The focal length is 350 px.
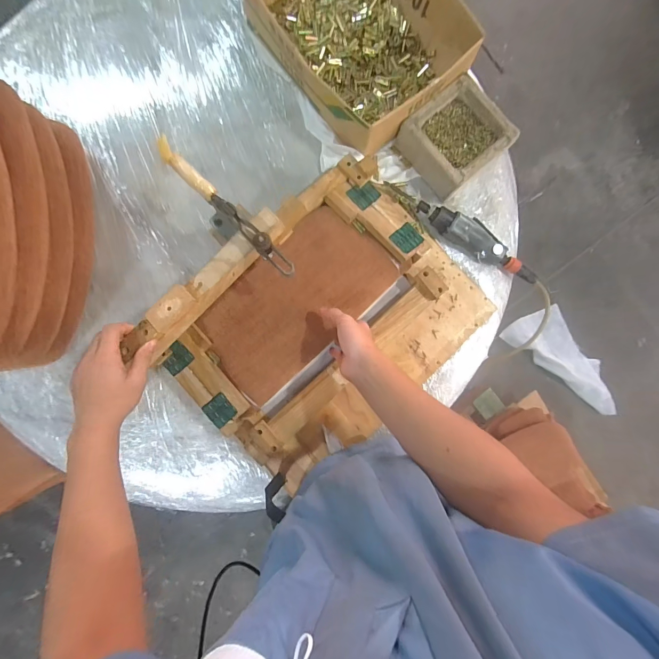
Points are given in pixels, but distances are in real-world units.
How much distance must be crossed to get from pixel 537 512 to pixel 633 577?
0.353 feet

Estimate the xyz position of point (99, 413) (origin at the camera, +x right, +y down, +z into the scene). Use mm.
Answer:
(-287, 105, 437)

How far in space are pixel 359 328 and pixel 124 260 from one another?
48.0 cm

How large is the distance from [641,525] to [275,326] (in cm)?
49.8

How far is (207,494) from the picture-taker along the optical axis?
661 mm

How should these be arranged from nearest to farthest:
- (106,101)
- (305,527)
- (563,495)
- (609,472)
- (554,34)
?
(305,527)
(106,101)
(563,495)
(609,472)
(554,34)

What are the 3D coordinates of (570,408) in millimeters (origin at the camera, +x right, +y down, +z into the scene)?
(1055, 344, 1530)

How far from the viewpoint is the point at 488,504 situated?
0.35 metres

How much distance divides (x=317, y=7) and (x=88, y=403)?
0.82 m

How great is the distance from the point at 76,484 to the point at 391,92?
0.85 metres

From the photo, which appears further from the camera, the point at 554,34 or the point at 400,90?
the point at 554,34

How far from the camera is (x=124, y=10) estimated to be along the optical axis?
0.71m

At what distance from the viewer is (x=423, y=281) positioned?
0.65 metres

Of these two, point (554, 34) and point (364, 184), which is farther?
point (554, 34)

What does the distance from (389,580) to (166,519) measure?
4.523 feet

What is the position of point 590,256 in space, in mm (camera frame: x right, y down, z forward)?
(1220, -343, 1636)

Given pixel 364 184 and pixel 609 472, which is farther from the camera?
pixel 609 472

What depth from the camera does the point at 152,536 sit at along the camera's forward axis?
130.5cm

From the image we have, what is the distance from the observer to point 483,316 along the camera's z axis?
0.70m

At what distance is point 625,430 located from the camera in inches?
60.43

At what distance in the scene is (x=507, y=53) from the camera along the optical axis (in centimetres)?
166.0

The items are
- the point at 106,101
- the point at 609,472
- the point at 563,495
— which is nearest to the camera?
the point at 106,101

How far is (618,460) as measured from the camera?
1.53 meters
